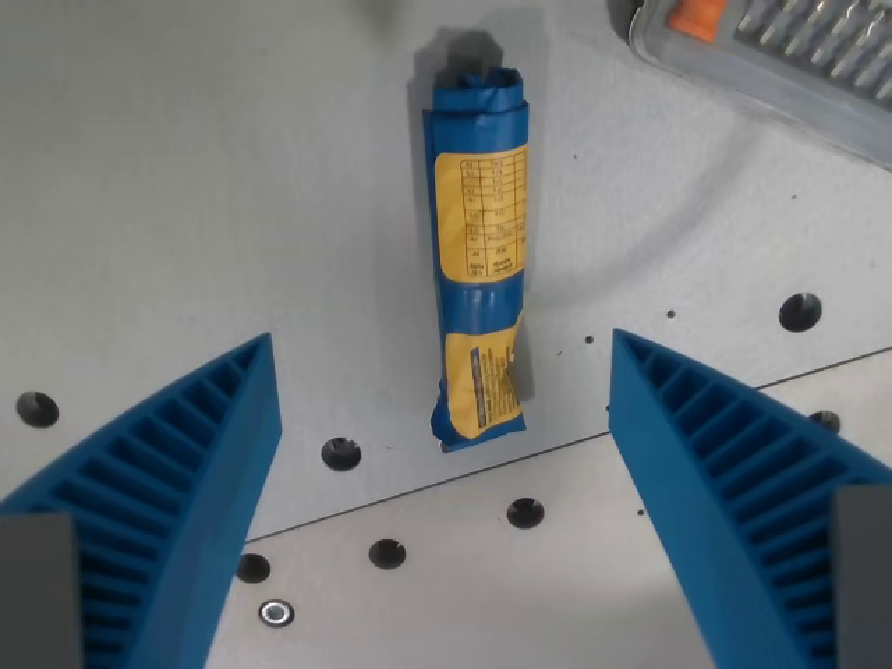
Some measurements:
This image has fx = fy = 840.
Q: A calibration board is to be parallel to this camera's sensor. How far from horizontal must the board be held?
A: 25°.
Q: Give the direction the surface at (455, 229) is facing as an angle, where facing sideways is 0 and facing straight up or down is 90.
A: 60°.
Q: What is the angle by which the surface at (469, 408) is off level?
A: 10°.
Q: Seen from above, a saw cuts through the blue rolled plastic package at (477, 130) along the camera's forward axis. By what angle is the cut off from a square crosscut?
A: 88°.
